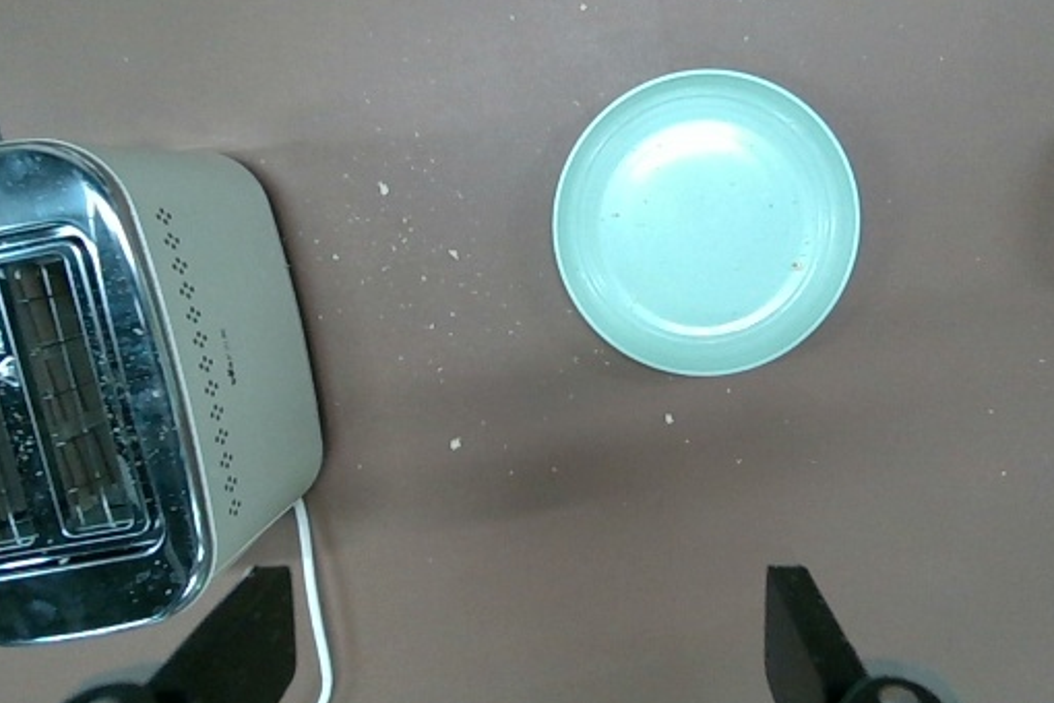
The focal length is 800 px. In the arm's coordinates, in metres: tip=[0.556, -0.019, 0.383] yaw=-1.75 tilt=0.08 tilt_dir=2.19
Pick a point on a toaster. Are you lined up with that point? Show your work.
Toaster: at (118, 420)
Where the gripper would land: (600, 289)
Offset right in the picture ≈ -0.227 m
Offset up in the picture ≈ -0.034 m
Picture right, in the arm's axes = (cos(yaw), sin(yaw)) = (cos(-1.75), sin(-1.75)) = (-0.178, -0.984)
Picture up, in the arm's axes = (-sin(yaw), cos(yaw)) = (0.984, -0.178)
Move = offset right × picture right + offset up × picture up = -0.227 × (-0.178, -0.984) + (-0.034) × (0.984, -0.178) = (0.007, 0.229) m
Target = tip + move = (0.556, -0.019) + (0.007, 0.229) = (0.563, 0.210) m
Length of the move = √(0.007² + 0.229²) = 0.229 m
Lined up (within 0.02 m)? 0.229 ≥ 0.02, so no
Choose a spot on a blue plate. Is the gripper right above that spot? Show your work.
Blue plate: at (707, 214)
Where the gripper would land: (600, 289)
Offset right in the picture ≈ 0.073 m
Offset up in the picture ≈ 0.049 m
Picture right, in the arm's axes = (cos(yaw), sin(yaw)) = (cos(-1.75), sin(-1.75)) = (-0.178, -0.984)
Picture up, in the arm's axes = (-sin(yaw), cos(yaw)) = (0.984, -0.178)
Move = offset right × picture right + offset up × picture up = 0.073 × (-0.178, -0.984) + 0.049 × (0.984, -0.178) = (0.035, -0.081) m
Target = tip + move = (0.556, -0.019) + (0.035, -0.081) = (0.591, -0.100) m
Length of the move = √(0.035² + (-0.081)²) = 0.088 m
Lined up (within 0.02 m)? 0.088 ≥ 0.02, so no
